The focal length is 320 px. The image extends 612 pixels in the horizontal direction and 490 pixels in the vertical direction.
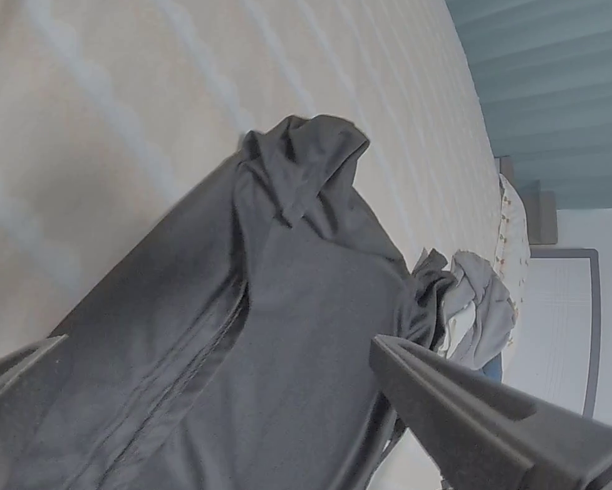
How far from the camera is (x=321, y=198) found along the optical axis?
0.27 m

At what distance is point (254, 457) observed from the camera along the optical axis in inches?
9.47

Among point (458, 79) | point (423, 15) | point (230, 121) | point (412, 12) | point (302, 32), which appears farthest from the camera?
point (458, 79)

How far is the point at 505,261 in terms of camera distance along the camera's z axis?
3.727ft

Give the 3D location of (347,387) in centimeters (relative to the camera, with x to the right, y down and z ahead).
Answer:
(4.7, 14.8, 34.0)

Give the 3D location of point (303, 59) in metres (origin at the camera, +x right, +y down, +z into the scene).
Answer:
(0.004, -0.161, 0.260)

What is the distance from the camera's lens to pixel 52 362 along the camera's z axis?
0.08 meters

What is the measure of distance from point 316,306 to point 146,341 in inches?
6.00

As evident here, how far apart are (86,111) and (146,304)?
0.11 metres

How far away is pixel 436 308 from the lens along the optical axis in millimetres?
524

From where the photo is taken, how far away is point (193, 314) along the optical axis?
7.24 inches

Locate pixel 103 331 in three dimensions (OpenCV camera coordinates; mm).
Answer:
(-97, 47, 141)

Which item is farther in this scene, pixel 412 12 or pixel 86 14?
pixel 412 12

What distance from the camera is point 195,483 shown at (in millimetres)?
197

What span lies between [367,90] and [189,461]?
1.274ft

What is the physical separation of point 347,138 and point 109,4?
0.18 m

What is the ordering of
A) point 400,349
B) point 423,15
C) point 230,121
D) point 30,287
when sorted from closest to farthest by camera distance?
point 400,349 → point 30,287 → point 230,121 → point 423,15

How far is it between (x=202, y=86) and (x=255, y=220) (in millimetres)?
96

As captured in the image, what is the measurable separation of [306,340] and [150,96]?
0.723 ft

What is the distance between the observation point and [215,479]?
21.1 cm

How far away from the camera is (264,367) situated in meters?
0.24

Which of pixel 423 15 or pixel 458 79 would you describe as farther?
pixel 458 79

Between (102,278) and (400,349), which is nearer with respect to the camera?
(400,349)
